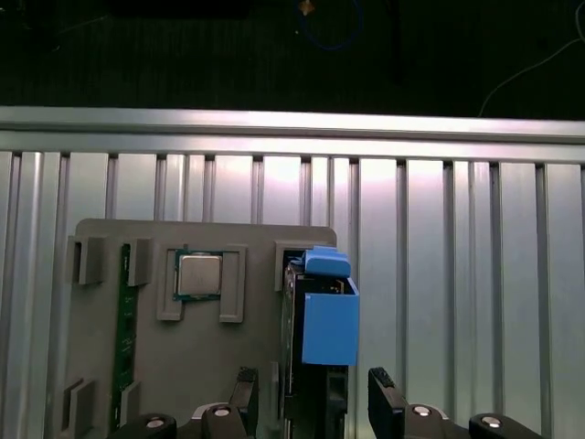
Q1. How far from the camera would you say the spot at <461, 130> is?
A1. Around 30.1 cm.

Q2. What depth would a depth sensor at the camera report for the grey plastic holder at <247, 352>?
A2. Around 28.1 cm.

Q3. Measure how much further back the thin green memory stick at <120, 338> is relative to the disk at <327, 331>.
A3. Around 12.3 cm.

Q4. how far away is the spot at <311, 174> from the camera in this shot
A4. Around 29.8 cm.

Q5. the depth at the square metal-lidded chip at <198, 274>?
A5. Around 27.4 cm.

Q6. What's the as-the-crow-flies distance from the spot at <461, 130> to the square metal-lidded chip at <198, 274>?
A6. Around 24.4 cm.

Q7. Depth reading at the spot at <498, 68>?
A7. Around 112.5 cm.

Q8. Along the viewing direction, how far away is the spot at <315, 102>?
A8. Around 110.1 cm.

